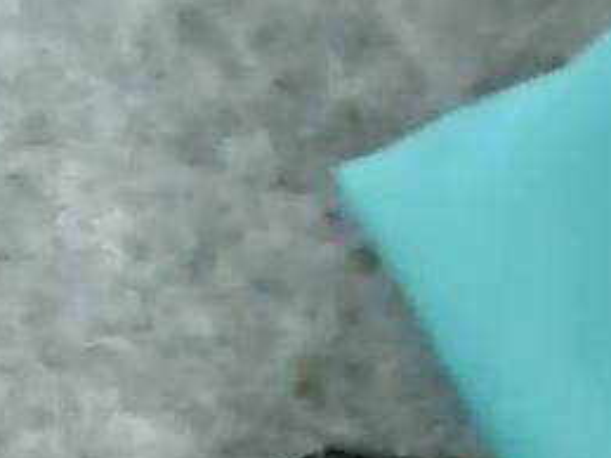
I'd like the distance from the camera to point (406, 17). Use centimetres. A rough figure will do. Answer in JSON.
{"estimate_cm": 13}

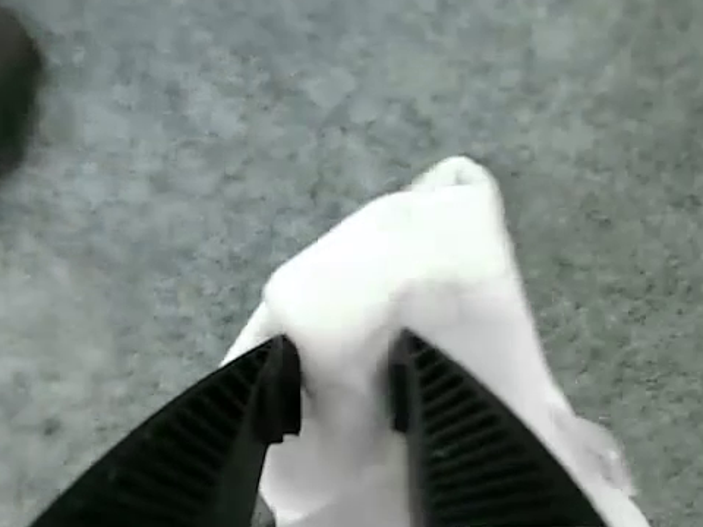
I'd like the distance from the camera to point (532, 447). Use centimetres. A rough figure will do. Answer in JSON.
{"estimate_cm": 10}

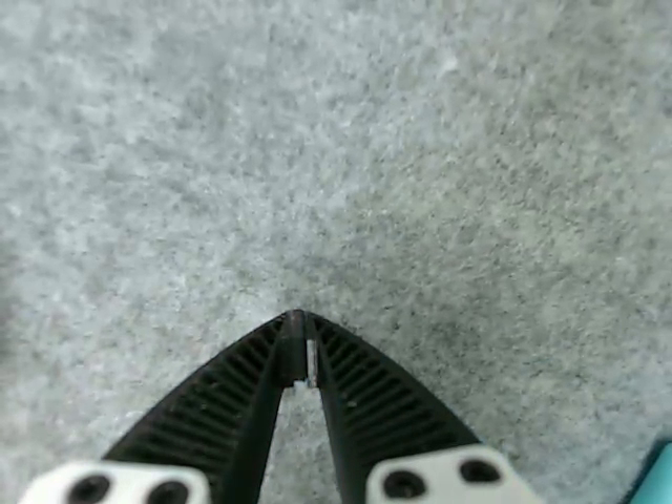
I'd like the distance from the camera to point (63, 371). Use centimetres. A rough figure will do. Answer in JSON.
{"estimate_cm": 13}

